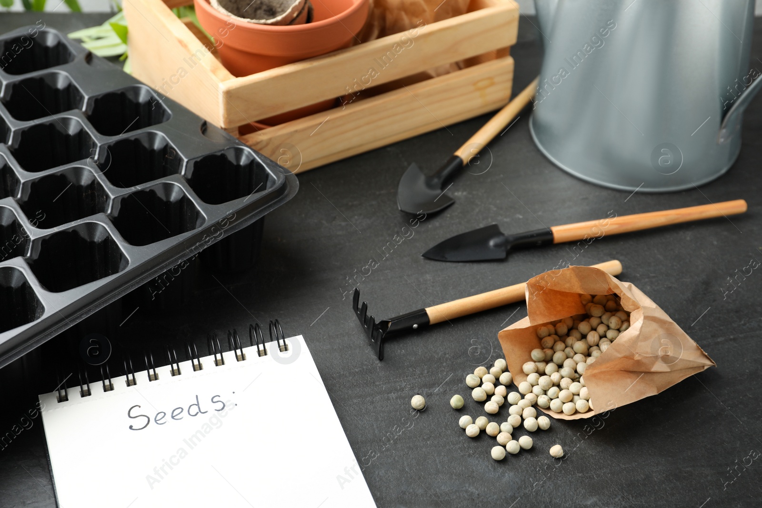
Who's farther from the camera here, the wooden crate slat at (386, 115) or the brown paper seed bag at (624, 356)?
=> the wooden crate slat
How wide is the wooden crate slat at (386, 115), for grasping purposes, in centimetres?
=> 3.4 centimetres
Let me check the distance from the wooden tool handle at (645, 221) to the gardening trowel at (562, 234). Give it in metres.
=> 0.057 metres
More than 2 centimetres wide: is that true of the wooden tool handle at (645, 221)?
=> no
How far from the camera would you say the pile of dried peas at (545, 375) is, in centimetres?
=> 57.7 centimetres
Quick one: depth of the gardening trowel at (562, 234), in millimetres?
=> 654 millimetres
